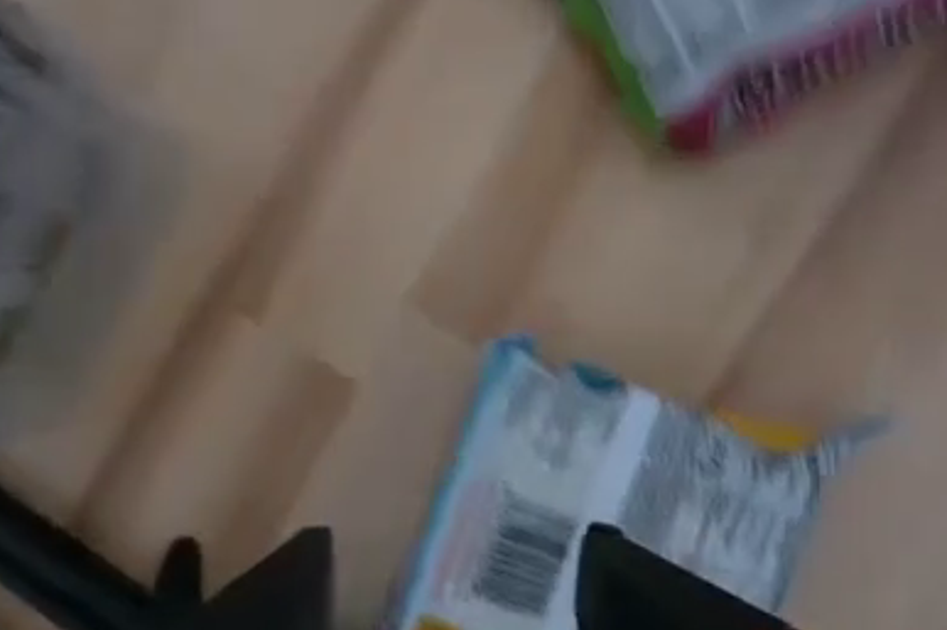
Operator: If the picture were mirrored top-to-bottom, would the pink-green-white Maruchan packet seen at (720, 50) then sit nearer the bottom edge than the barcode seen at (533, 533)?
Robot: yes
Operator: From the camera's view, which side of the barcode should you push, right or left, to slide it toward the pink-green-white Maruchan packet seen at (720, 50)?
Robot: left
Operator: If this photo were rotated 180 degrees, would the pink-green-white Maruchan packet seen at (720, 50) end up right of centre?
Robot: no
